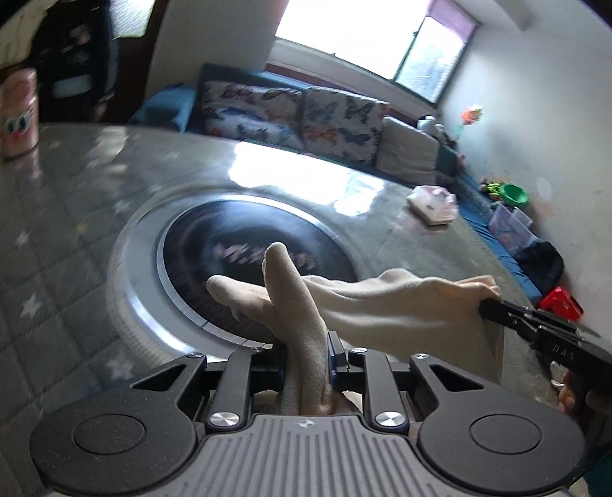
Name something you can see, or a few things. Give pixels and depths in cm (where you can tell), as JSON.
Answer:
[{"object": "steel ring", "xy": [245, 245]}, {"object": "soft cream-coloured fleece garment", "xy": [386, 306], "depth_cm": 23.3}]

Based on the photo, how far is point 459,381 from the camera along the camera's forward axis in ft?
0.249

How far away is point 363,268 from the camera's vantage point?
1.169 feet

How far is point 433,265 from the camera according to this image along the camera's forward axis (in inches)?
17.03

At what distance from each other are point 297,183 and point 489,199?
2.226m

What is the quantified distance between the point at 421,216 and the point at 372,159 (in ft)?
5.051

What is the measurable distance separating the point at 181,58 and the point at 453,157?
94.46 inches

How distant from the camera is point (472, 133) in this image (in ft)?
7.476

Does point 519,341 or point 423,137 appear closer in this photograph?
point 519,341

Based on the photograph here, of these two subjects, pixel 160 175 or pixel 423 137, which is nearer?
pixel 160 175

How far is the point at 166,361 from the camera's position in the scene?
18.1 cm

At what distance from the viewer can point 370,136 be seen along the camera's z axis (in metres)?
1.836

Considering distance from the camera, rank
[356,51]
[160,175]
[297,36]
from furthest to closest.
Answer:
[356,51] → [297,36] → [160,175]

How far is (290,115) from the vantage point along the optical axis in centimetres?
161.5

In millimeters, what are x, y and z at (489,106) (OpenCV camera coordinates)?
(1810, -1614, 2039)

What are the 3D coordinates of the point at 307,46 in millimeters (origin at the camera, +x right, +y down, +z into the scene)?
(5, -2017, 1991)

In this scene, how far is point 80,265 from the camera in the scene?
0.659ft

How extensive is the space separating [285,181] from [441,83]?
10.803ft
